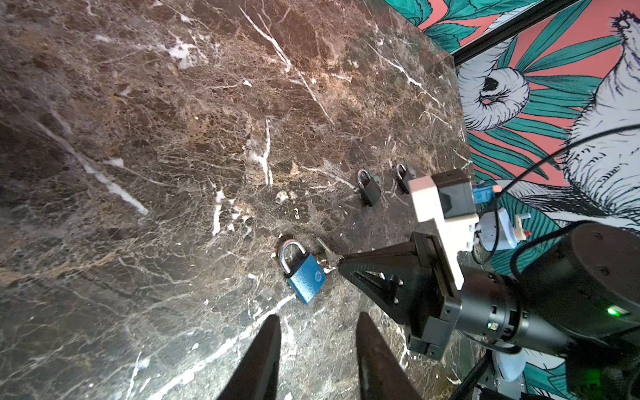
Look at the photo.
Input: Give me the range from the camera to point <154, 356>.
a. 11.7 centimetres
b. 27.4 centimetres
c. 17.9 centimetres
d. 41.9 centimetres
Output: c.
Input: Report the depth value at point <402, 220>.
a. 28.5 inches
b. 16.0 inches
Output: b.
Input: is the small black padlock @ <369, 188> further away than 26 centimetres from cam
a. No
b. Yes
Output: b.
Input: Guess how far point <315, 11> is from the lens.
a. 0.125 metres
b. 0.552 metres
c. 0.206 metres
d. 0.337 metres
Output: d.
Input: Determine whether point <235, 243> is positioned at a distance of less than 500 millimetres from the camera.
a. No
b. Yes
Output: b.
